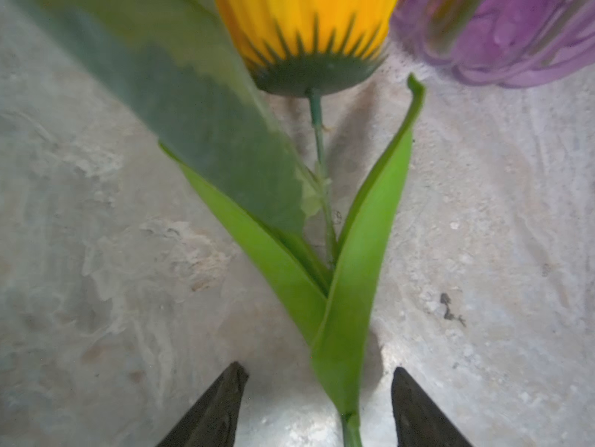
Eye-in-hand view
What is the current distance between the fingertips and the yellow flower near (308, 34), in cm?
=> 10.0 cm
